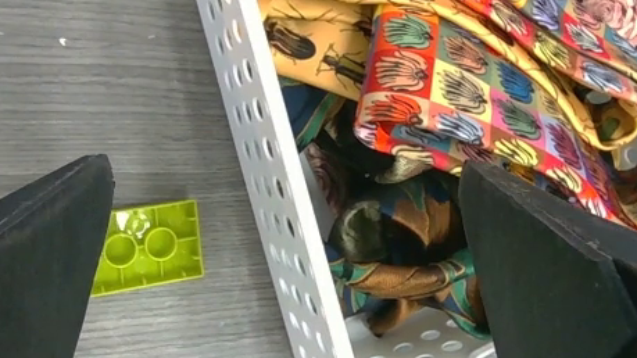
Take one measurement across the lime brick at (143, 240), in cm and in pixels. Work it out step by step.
Physical size ≈ 3.3 cm
Edge pixels: (138, 205), (150, 286)
Size in the image = √((150 − 138)² + (286 − 205)²) = 82 px
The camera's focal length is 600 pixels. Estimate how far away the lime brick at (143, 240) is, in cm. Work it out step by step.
Distance = focal length × physical size / size in the image = 600 × 3.3 / 82 = 24.1 cm
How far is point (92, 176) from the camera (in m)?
0.14
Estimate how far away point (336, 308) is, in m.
0.19
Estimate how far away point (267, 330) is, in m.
0.27
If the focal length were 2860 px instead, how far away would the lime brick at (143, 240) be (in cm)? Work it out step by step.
Distance = focal length × physical size / size in the image = 2860 × 3.3 / 82 = 115.1 cm
